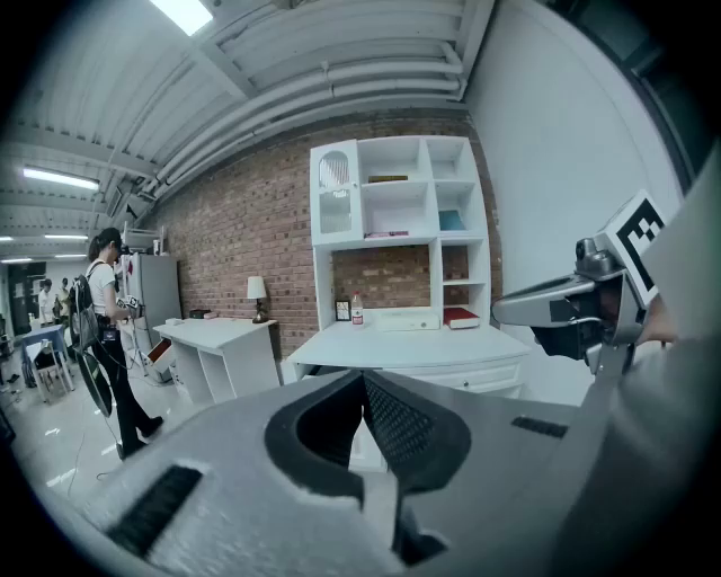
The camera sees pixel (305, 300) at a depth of 52.2 inches.
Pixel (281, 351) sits 55.4 inches from the camera.
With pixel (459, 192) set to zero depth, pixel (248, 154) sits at 14.4 inches.
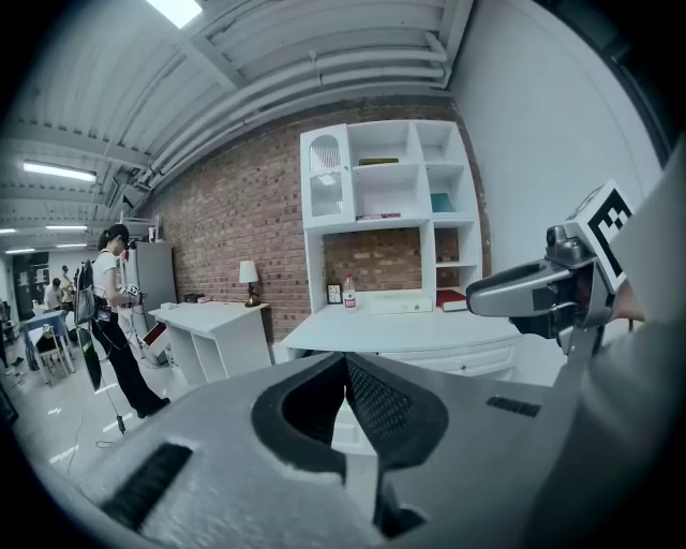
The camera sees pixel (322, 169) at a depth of 33.2 inches.
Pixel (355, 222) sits 33.5 inches from the camera.
